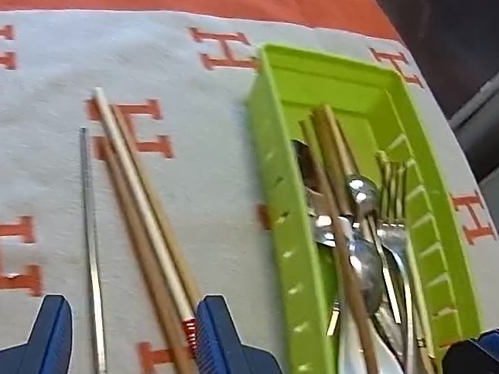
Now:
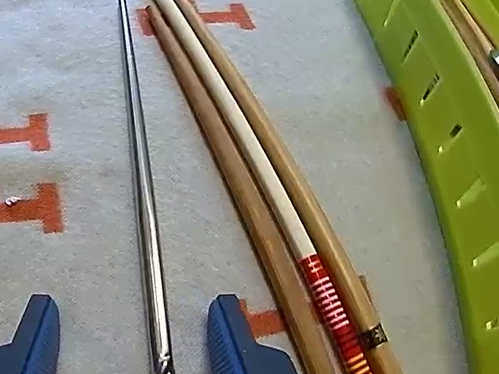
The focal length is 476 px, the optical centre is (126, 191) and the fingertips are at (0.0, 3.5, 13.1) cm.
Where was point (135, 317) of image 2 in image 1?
[85, 349]
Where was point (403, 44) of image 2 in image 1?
[273, 179]
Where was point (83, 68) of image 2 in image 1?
[55, 183]
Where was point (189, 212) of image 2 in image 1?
[119, 288]
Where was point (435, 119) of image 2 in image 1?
[284, 236]
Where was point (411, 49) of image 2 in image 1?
[277, 185]
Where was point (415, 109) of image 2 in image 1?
[274, 225]
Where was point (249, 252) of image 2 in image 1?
[153, 314]
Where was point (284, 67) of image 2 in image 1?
[189, 190]
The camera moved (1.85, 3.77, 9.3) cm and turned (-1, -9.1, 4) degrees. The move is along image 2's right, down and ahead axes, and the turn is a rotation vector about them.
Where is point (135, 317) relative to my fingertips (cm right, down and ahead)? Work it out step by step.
In image 1: (85, 349)
Lens distortion: small
With the camera's turn undone = (85, 349) rotated by (1, 9.1, -4) degrees = (172, 340)
Shift in x = 172 - 135 = 37 px
Pixels from centre = 172 - 126 = 46 px
Depth = (focal length · move right - pixels from centre · move ahead) / shift = (476 · 1.85 - 46 · 9.3) / 37 = (880.6 - 427.8) / 37 = 452.8 / 37 = 12.2 cm
Right of the camera = (x - centre x) · depth / focal length = (135 - 126) · 12.2 / 476 = 0.2 cm
Down from the camera = (y - centre y) · depth / focal length = (317 - 191) · 12.2 / 476 = 3.2 cm
From the fingertips = (right, down, depth) - fingertips = (0.2, 3.2, 12.2) - (0.0, 3.5, 13.1) = (0.2, -0.3, -0.9) cm
Would closing now pinch that exact spot? yes
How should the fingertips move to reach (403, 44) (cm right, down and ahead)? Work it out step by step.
In image 1: (273, 179)
Lens distortion: too large to triangulate
Depth by eye ≈ 15.3 cm
Right of the camera ≈ 10.6 cm
Down from the camera ≈ -5.6 cm
From the fingertips = (right, down, depth) - fingertips = (10.6, -5.6, 15.3) - (0.0, 3.5, 13.1) = (10.6, -9.1, 2.2) cm
Would closing now pinch that exact spot? no
